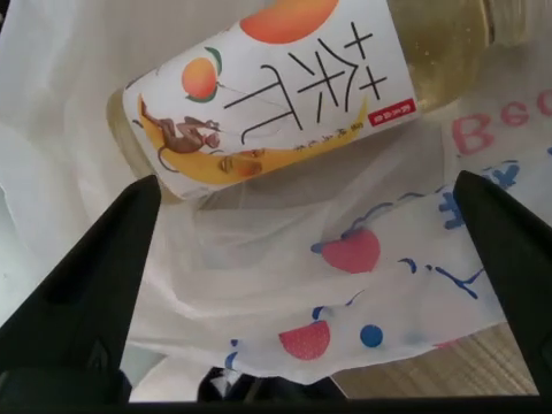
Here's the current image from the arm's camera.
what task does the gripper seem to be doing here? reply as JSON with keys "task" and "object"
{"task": "reaching to pick up or having just placed", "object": "bottle"}
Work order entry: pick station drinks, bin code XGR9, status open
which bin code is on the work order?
The bin code is XGR9.
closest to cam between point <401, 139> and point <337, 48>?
point <337, 48>
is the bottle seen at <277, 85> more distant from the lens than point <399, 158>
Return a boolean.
false
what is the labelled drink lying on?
It's lying on a whitish plastic bag with printed red and blue fruit shapes.
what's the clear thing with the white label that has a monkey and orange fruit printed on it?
It's a bottle of pale yellowish liquid.
